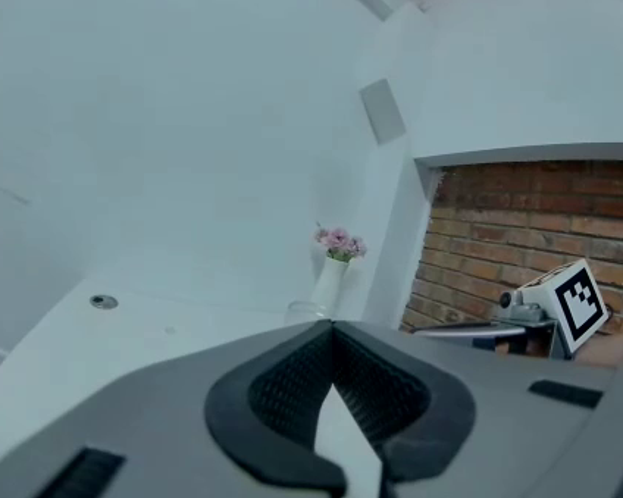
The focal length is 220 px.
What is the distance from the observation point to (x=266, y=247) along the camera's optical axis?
677 millimetres

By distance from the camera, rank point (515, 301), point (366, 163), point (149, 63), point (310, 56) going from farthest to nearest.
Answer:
point (366, 163), point (310, 56), point (149, 63), point (515, 301)

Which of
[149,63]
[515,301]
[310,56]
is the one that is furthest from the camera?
[310,56]

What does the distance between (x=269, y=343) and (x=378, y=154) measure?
2.705 feet

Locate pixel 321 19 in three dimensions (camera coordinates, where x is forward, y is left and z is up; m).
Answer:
(0.548, -0.015, 0.814)

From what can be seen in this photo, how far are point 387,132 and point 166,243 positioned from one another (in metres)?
0.807

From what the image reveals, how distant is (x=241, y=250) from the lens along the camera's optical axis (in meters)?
0.644

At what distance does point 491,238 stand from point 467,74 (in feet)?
1.899

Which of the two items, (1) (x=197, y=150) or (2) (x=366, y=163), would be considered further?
(2) (x=366, y=163)

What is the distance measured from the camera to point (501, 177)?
0.539 m

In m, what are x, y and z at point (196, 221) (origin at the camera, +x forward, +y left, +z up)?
(0.568, 0.313, 0.069)

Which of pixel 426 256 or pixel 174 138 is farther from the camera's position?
pixel 426 256

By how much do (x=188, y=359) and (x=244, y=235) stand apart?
58.5 centimetres

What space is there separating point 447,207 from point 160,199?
902mm

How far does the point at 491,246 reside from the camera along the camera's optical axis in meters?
0.556

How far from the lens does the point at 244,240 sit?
2.104ft

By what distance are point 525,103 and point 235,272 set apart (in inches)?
38.12

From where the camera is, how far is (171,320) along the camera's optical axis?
49.2 cm

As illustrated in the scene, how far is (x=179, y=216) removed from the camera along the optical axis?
0.547 m

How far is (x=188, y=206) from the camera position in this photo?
0.552m

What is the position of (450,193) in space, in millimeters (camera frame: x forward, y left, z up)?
(698, -505, 195)

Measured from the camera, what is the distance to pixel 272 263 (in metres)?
0.696

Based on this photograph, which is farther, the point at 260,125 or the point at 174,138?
the point at 260,125
